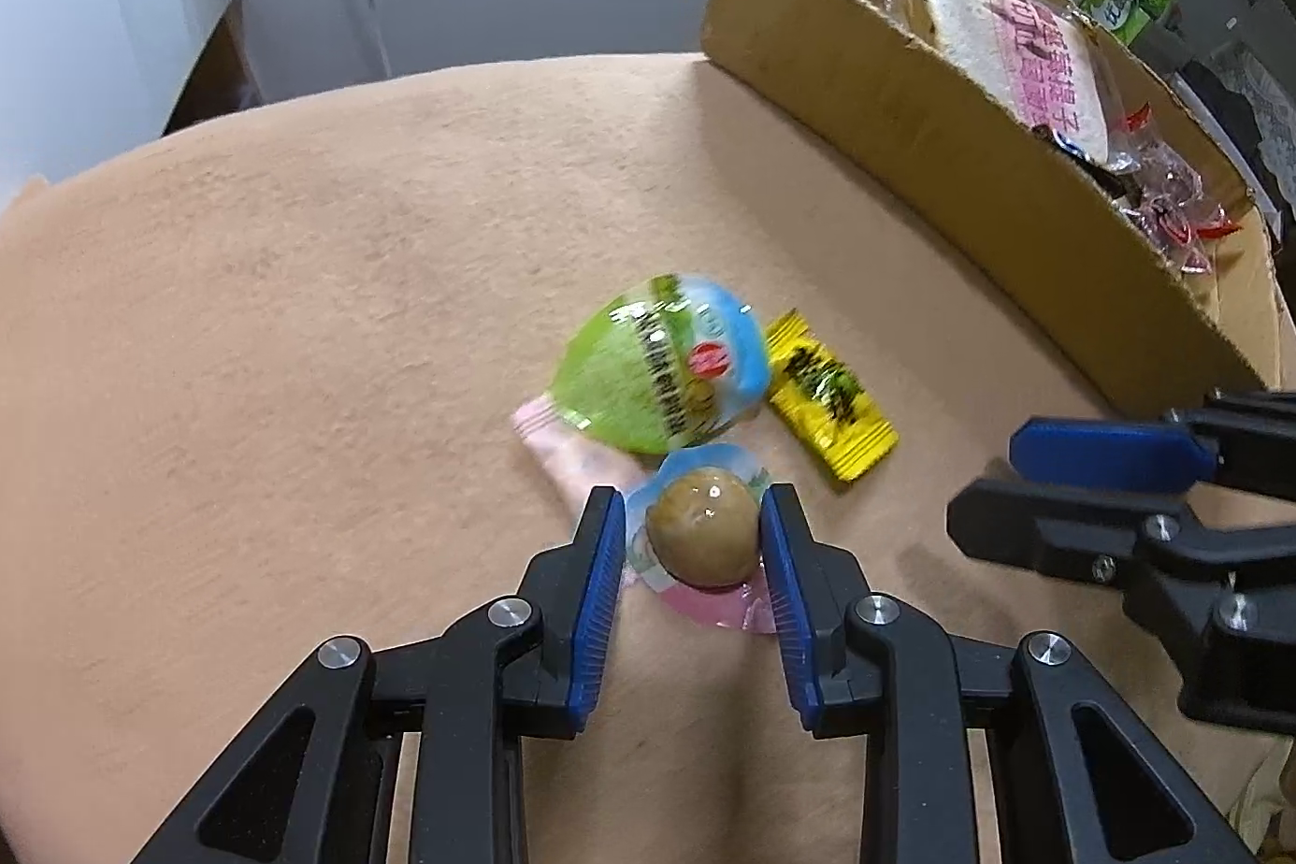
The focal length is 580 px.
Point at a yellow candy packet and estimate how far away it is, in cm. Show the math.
Location: (820, 397)
Edges: (766, 332), (873, 463)
Span in the image = √((873 − 766)² + (463 − 332)²) = 169 px
True span ≈ 4.5 cm
Distance from the camera = focal length × true span / span in the image = 580 × 4.5 / 169 = 15.4 cm
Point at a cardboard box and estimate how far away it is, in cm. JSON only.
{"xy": [794, 22], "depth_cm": 16.2}
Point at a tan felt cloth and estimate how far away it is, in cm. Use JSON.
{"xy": [248, 355], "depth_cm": 12.4}
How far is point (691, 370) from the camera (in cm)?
13.1
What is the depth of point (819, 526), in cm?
14.1
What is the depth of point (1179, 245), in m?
0.177
